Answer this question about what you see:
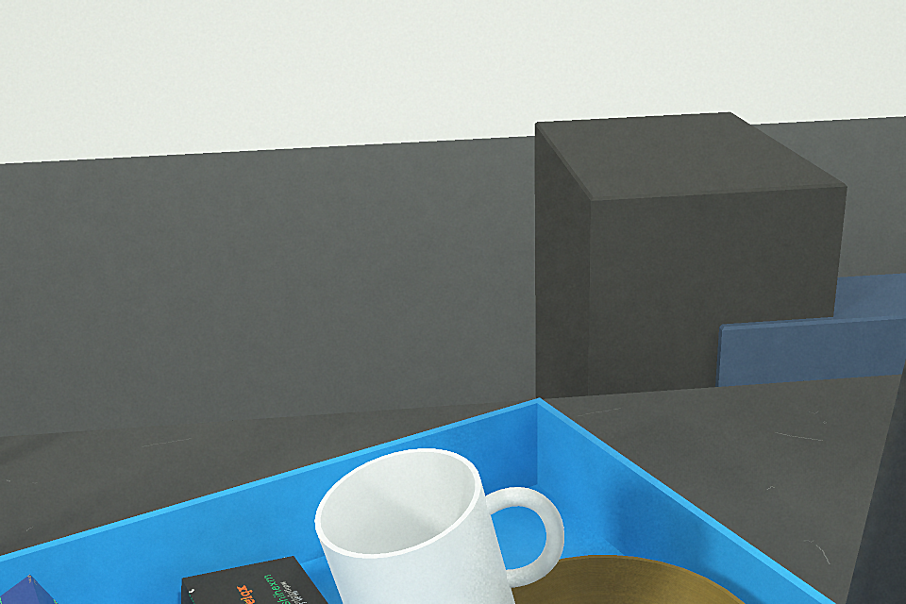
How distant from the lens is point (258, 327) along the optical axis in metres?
2.917

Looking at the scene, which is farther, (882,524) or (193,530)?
(193,530)

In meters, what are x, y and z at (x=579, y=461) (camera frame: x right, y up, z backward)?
(0.093, -0.116, -0.788)

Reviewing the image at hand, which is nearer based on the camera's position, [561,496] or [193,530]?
[193,530]

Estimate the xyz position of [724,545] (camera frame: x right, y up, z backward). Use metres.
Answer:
(0.166, -0.149, -0.658)

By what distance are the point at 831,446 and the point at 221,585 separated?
51.2 centimetres

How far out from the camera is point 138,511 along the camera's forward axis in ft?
2.758

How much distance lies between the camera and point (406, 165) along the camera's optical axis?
4.478 m

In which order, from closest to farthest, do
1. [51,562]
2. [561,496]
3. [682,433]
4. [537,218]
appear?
[51,562] → [561,496] → [682,433] → [537,218]

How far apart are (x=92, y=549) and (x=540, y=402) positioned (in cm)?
33.8

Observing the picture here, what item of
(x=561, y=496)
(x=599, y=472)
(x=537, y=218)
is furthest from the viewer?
(x=537, y=218)

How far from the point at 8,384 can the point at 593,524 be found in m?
2.199

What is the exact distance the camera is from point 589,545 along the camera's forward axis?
0.774m

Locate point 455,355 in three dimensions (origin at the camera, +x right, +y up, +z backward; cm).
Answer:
(0.6, -13.4, -271.1)

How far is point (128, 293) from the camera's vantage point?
3190 millimetres

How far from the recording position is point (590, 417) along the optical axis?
95.9cm

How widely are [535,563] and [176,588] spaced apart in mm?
267

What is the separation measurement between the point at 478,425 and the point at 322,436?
0.194 metres

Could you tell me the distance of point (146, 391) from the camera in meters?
2.578

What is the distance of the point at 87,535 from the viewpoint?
0.678m

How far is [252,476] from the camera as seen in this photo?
0.884 metres

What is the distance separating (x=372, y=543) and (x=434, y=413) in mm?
358
